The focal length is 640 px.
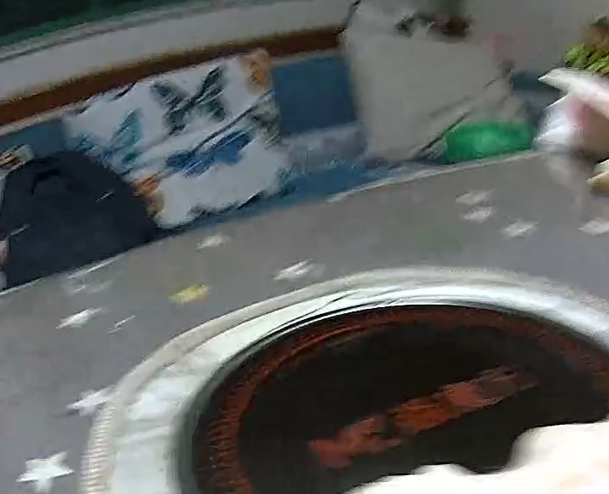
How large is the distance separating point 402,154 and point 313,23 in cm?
98.3

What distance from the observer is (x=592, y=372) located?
298 mm

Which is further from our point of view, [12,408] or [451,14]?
[451,14]

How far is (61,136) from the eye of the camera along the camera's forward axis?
5.599 ft

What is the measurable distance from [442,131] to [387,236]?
159.2 centimetres

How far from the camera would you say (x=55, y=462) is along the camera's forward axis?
27.4cm

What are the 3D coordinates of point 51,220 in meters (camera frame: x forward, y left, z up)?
(1.416, 0.586, 0.082)

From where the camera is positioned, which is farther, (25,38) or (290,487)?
(25,38)

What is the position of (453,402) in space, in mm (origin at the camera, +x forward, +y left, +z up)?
(289, -72, -71)

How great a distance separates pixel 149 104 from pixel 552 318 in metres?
1.587

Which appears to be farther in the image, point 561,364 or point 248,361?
point 248,361

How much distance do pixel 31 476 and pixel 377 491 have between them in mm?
164

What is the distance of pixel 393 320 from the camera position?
372 millimetres

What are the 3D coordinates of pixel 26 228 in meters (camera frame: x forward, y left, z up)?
(1.406, 0.649, 0.069)

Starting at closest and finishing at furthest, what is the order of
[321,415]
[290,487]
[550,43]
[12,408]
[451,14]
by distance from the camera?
1. [290,487]
2. [321,415]
3. [12,408]
4. [550,43]
5. [451,14]

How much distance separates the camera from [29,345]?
40.2cm

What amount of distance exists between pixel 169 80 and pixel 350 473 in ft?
5.542

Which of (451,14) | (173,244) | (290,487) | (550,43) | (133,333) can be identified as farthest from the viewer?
(451,14)

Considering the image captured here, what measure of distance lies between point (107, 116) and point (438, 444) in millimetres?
1655

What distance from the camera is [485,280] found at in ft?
1.329

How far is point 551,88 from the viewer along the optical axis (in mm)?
2065

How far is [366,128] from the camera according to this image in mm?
2023

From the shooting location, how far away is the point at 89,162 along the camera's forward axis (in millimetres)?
1544
